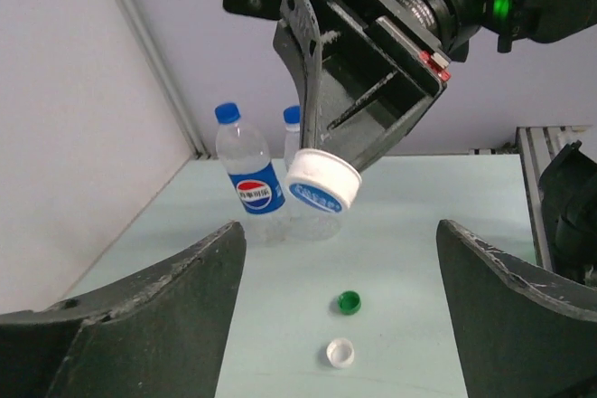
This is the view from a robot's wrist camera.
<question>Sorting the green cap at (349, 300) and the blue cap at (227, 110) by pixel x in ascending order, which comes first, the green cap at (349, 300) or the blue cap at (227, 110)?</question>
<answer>the blue cap</answer>
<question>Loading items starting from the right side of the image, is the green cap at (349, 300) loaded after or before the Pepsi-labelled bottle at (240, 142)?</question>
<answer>before</answer>
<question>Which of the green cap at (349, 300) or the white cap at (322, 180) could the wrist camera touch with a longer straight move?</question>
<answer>the green cap</answer>
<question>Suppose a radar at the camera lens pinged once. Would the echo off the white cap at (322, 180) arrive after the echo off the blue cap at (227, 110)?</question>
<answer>no</answer>
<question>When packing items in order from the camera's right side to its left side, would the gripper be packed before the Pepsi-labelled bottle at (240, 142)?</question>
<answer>yes</answer>
